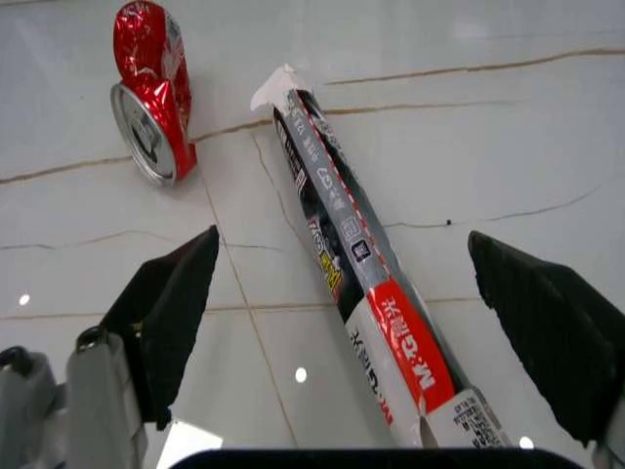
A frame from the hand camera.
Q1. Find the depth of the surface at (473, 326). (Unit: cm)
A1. 14.5 centimetres

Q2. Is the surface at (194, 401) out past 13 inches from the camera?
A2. no

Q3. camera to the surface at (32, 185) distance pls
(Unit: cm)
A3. 24.7 centimetres

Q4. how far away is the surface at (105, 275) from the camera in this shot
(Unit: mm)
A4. 192 millimetres

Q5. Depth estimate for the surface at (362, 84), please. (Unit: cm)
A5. 25.0 centimetres

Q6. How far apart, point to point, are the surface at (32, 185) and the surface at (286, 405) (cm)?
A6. 25.1 centimetres

